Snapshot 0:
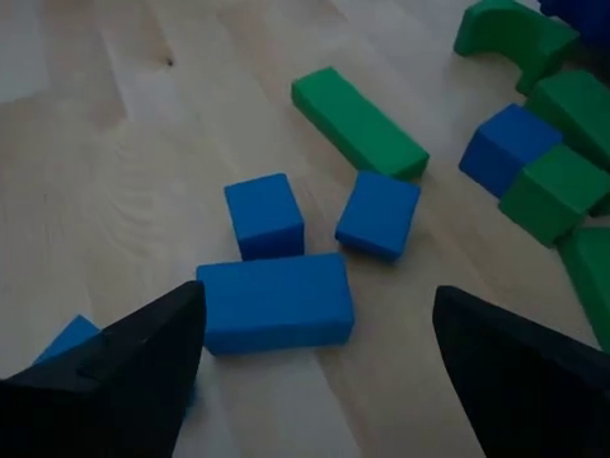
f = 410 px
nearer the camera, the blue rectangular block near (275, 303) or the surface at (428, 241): the blue rectangular block near (275, 303)
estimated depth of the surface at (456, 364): 3.7 inches
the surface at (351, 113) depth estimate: 9.2 inches
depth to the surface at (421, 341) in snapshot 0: 7.0 inches
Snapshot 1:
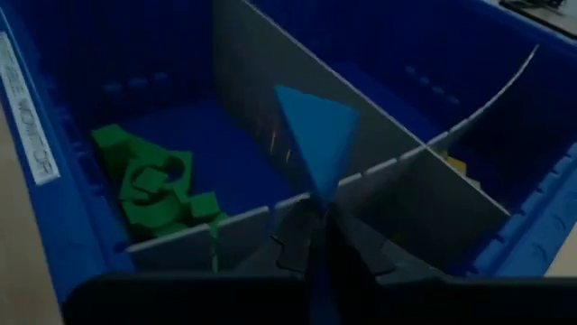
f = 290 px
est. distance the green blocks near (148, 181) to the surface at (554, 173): 14.8 inches
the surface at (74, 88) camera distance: 13.1 inches
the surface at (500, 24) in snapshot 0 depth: 10.5 inches
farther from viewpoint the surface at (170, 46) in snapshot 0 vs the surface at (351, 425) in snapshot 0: the surface at (170, 46) in snapshot 0
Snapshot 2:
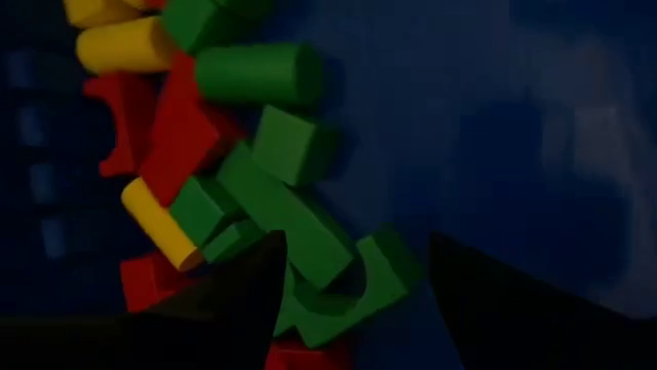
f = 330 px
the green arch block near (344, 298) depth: 6.7 inches
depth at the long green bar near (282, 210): 6.9 inches
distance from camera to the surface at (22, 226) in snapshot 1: 11.8 inches
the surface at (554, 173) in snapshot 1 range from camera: 8.3 inches
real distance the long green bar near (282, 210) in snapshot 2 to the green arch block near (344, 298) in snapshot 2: 2.2 inches
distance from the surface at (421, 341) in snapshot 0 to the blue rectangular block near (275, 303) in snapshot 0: 2.7 inches
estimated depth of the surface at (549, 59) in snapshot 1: 15.1 inches
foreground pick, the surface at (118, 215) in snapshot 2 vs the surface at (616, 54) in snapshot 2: the surface at (616, 54) in snapshot 2
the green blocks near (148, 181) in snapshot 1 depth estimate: 13.1 inches
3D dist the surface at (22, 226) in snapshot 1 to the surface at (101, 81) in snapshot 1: 7.1 inches
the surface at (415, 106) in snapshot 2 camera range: 6.1 inches
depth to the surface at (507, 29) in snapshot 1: 16.3 inches
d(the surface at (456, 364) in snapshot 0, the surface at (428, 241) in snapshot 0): 4.6 inches
